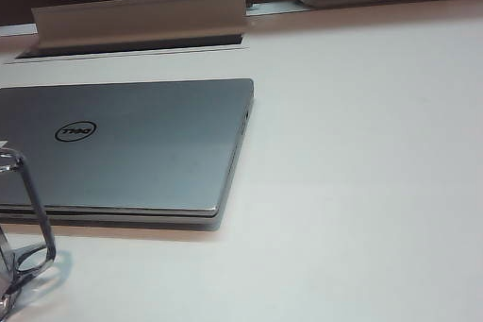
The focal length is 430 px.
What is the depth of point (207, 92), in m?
0.457
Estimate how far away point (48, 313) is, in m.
0.269
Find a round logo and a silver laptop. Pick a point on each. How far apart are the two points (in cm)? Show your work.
Round logo: pixel (75, 131), depth ≈ 42.0 cm
Silver laptop: pixel (125, 153), depth ≈ 37.7 cm
Gap across the image ≈ 6.3 cm
Depth gap = 42.0 - 37.7 = 4.3 cm
Distance = sqrt(gap across the image^2 + depth gap^2) = sqrt(6.3^2 + 4.3^2) = 7.6 cm
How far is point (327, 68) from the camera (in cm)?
51.5
